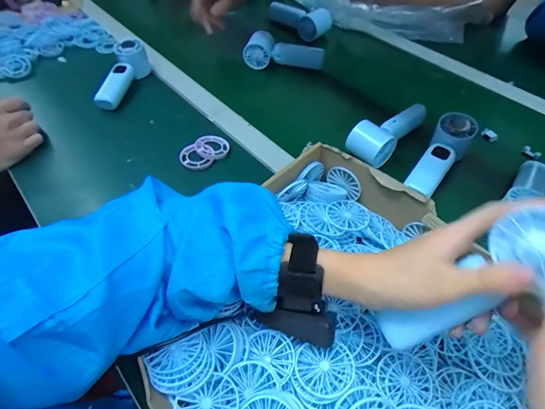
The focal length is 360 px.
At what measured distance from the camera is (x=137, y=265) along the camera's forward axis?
0.892ft

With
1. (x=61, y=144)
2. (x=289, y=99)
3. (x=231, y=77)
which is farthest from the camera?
(x=289, y=99)

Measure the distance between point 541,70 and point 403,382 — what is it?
0.738m

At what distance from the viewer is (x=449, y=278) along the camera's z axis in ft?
0.837

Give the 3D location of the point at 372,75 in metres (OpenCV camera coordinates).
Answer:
(0.296, -0.382, 1.066)

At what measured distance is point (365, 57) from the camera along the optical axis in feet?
3.342

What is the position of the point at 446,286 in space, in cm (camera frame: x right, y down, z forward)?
(12.3, 5.8, 25.5)

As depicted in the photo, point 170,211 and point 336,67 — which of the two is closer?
point 170,211

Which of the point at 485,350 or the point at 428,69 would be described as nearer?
the point at 485,350

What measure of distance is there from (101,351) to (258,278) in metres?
0.122

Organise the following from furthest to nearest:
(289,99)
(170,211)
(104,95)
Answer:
1. (289,99)
2. (104,95)
3. (170,211)

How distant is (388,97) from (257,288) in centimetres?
100.2

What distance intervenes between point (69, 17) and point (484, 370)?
883 millimetres

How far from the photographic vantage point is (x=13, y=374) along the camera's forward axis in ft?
0.677

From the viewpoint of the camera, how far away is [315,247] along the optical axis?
11.68 inches

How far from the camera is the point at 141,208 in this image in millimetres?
295

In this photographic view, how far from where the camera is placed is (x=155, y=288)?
284 mm

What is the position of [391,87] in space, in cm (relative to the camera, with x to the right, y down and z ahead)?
(36.2, -35.7, 109.6)

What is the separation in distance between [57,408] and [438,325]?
0.287 meters

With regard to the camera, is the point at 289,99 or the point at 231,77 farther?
the point at 289,99

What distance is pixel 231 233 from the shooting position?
27.5 centimetres

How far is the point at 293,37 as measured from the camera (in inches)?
36.05

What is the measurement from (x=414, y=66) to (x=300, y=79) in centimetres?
40.2
